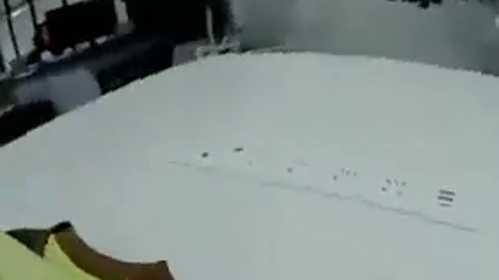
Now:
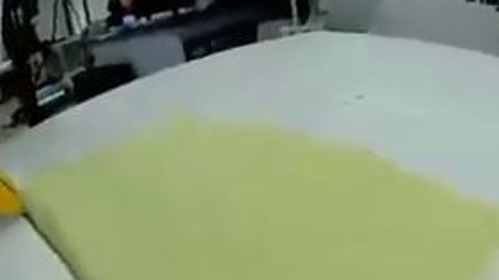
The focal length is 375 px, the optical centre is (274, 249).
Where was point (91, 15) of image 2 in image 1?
[19, 49]
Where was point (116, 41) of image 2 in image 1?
[37, 78]
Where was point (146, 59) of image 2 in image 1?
[65, 94]
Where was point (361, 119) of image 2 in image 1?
[194, 190]
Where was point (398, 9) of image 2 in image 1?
[317, 18]
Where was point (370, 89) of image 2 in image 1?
[228, 135]
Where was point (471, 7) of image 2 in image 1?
[393, 7]
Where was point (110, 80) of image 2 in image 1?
[33, 119]
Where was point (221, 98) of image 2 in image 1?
[63, 170]
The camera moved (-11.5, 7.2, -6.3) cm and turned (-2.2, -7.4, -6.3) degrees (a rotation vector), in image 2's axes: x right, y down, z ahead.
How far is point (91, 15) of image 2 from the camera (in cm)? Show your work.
Match in image 1: (19, 49)
Lens distortion: too large to triangulate
Estimated depth: about 447.5 cm
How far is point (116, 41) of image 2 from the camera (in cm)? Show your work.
Match in image 1: (37, 78)
Lens distortion: too large to triangulate
Estimated depth: about 211.8 cm
